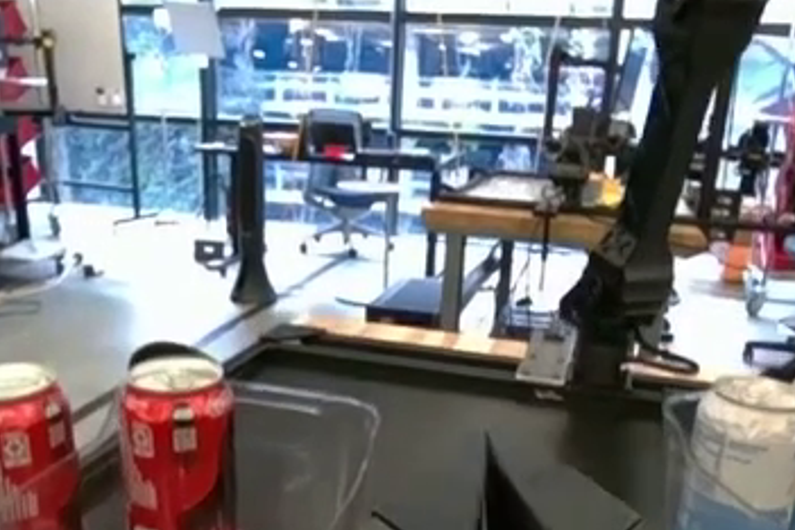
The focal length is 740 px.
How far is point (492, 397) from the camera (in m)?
0.739
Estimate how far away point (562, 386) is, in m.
0.741
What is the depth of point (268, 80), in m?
4.703
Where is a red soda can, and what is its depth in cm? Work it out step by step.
Pixel: (177, 411)
Edges: (126, 469), (234, 467)
Size in the image = √((234 − 126)² + (469 − 467)²) = 108 px
True size ≈ 6.0 cm
Distance from the camera = focal length × true size ÷ size in the image = 740 × 6.0 ÷ 108 = 41.1 cm
